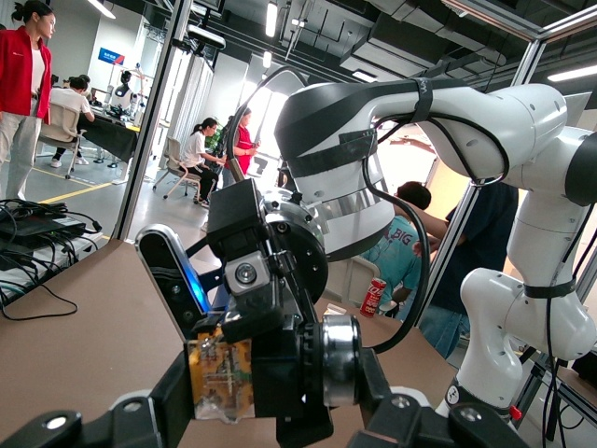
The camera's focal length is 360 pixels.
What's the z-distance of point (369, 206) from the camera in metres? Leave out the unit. 0.393
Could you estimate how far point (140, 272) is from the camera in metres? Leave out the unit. 1.160
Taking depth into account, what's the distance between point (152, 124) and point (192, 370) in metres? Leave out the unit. 1.269
